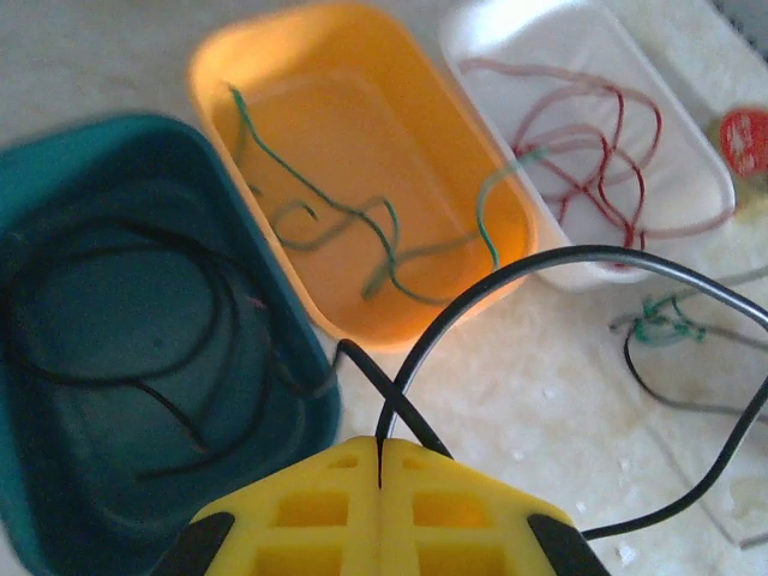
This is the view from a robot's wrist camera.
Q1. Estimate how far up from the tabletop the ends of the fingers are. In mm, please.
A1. 223

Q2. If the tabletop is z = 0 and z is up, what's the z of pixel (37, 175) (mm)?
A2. 46

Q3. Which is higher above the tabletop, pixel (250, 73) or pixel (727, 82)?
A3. pixel (250, 73)

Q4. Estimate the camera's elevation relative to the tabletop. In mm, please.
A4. 321

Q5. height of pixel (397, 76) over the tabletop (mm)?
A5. 40

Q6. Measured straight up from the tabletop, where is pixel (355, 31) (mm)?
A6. 49

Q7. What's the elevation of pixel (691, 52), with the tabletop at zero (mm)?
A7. 0

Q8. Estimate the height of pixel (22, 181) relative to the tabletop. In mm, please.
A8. 47

